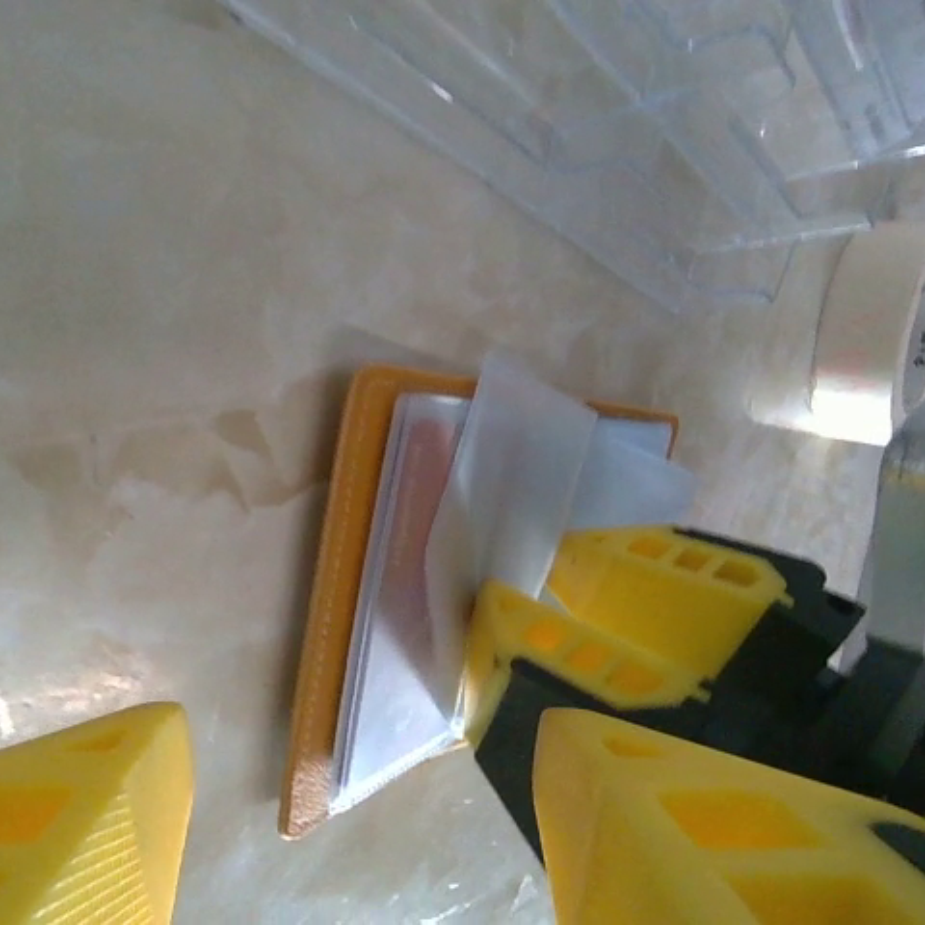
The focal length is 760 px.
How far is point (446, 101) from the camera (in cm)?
16.3
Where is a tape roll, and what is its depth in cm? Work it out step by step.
Pixel: (891, 297)
Opposite edges: (858, 440), (906, 221)
Span in pixels = √((906 − 858)² + (440 − 221)²) = 224 px
True span ≈ 11.2 cm
Distance from the camera = focal length × true span ÷ span in pixels = 760 × 11.2 ÷ 224 = 38.0 cm
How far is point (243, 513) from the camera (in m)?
0.148
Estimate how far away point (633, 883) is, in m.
0.064
